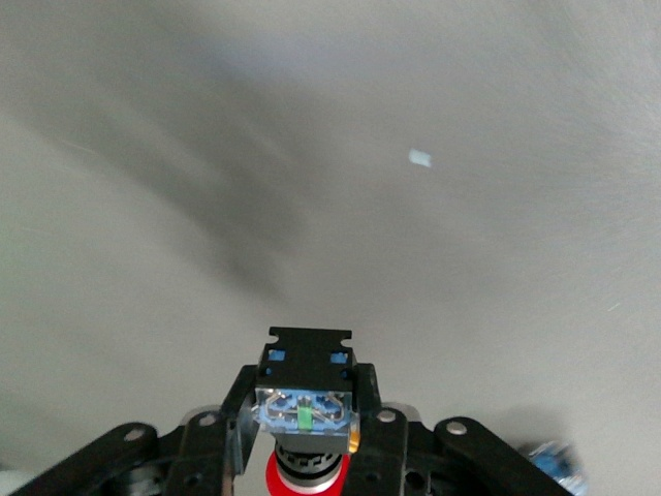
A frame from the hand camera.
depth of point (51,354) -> Roughly 35.5 cm.
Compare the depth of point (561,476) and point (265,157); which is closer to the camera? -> Point (265,157).
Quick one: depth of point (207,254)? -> Roughly 24.4 cm.
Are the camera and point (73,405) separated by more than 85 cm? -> No.
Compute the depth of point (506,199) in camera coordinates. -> Roughly 18.9 cm.
